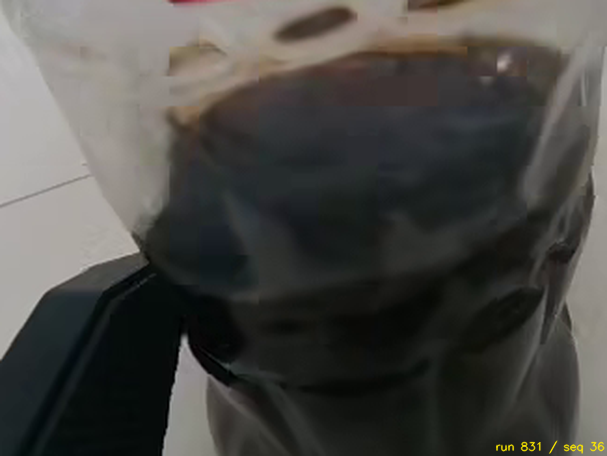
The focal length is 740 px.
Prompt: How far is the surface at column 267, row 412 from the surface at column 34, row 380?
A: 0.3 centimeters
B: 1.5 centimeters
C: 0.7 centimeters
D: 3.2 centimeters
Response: D

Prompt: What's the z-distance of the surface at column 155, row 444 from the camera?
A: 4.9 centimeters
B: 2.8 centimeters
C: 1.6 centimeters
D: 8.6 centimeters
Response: D

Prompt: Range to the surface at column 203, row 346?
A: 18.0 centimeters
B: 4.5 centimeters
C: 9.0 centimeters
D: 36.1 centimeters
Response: C

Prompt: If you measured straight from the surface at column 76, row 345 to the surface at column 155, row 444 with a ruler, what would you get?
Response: 2.0 centimeters

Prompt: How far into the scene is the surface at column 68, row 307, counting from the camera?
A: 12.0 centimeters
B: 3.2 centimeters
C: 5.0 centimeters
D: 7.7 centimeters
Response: D

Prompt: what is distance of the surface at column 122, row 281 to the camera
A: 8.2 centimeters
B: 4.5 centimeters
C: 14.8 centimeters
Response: A

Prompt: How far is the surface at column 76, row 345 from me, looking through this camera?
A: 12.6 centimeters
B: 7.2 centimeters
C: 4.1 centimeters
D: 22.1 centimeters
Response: B

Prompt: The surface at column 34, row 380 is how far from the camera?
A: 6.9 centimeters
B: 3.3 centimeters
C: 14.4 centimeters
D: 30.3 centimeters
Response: A

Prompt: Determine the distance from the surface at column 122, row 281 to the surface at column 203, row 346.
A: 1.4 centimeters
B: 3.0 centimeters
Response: A

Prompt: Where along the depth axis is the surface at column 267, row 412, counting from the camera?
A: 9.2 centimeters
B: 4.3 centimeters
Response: A

